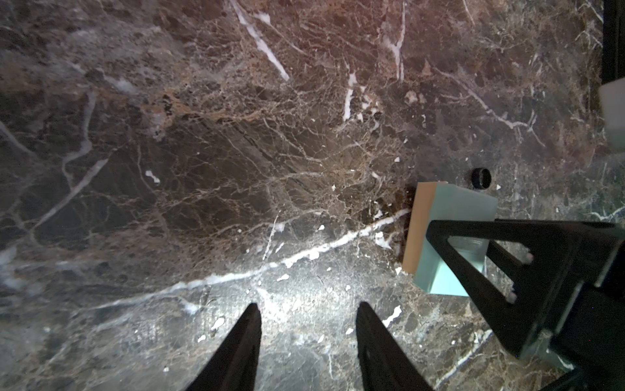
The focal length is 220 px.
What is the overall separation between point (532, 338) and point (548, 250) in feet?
0.14

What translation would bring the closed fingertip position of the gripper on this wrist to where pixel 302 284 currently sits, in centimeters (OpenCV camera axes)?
(-0.3, 1.6, 7.1)

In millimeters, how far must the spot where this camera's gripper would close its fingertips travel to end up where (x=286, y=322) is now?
79

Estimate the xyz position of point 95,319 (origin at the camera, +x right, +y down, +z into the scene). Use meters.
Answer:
(-0.116, 0.066, 0.120)

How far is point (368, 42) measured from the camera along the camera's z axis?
19.0 centimetres

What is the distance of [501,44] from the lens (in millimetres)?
267

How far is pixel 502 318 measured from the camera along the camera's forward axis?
0.389 ft

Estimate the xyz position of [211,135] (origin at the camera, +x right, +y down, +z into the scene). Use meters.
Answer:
(-0.062, -0.033, 0.142)

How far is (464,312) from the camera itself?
0.24m

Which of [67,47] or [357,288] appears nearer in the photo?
[67,47]

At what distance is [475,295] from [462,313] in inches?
5.47

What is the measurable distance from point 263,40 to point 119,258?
0.16 metres

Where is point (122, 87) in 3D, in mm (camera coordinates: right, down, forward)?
(-105, -55, 125)

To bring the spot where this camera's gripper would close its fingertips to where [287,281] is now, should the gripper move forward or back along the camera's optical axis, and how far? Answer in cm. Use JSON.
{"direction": "forward", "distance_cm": 6.6}

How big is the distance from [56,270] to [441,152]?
0.30 meters

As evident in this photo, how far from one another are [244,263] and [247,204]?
38mm

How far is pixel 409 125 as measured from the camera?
0.21 metres

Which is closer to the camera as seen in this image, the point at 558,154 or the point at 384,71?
the point at 384,71

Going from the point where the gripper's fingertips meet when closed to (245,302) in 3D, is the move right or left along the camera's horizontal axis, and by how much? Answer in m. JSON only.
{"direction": "left", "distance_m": 0.042}

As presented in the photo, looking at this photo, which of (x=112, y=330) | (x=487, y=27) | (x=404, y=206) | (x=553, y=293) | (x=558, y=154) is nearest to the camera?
(x=553, y=293)

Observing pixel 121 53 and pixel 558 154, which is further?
pixel 558 154

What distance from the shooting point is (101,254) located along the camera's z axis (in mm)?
121

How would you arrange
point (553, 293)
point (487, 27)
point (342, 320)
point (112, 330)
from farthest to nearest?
point (487, 27) > point (342, 320) > point (112, 330) > point (553, 293)

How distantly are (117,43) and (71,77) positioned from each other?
0.03 meters

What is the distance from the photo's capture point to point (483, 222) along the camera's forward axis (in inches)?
5.45

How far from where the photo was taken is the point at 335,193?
0.18 m

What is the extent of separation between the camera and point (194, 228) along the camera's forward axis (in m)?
0.14
